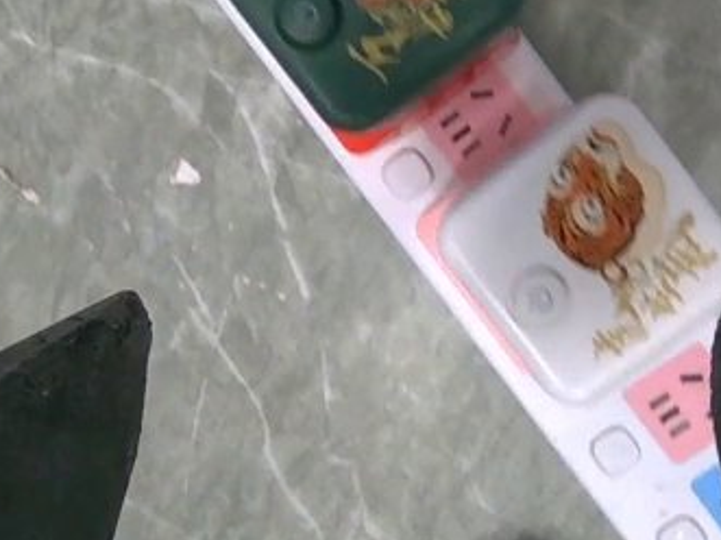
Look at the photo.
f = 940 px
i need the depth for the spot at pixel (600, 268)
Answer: 20.9 centimetres
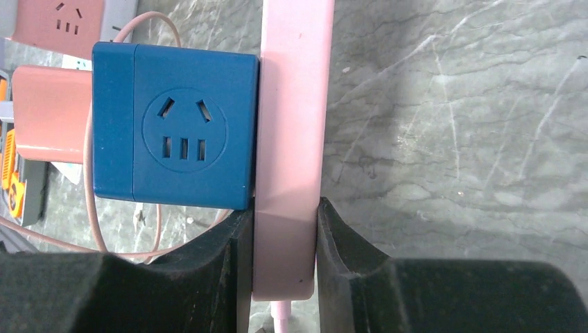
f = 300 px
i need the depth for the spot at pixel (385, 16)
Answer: 15.7 centimetres
